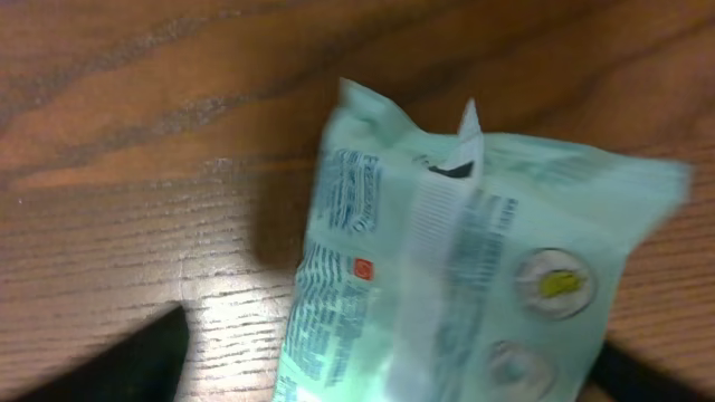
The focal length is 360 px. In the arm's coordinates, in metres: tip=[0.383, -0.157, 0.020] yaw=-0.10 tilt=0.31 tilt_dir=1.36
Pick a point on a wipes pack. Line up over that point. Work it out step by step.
Wipes pack: at (495, 325)
Going straight down, the gripper lands at: (353, 332)
Offset right in the image ≈ 0.030 m
Offset up in the image ≈ 0.010 m
Image right, in the arm's axes = (cos(yaw), sin(yaw)) = (cos(-0.10), sin(-0.10)) = (0.995, -0.100)
Image up, in the arm's axes = (-sin(yaw), cos(yaw)) = (0.100, 0.995)
Move = offset right · image right + offset up · image up = 0.030 · (0.995, -0.100) + 0.010 · (0.100, 0.995) = (0.031, 0.007) m
Target = tip + move = (0.383, -0.157) + (0.031, 0.007) = (0.414, -0.150) m
Length of the move = √(0.031² + 0.007²) = 0.032 m
Lined up before moving (within 0.02 m)? 0.032 ≥ 0.02, so no
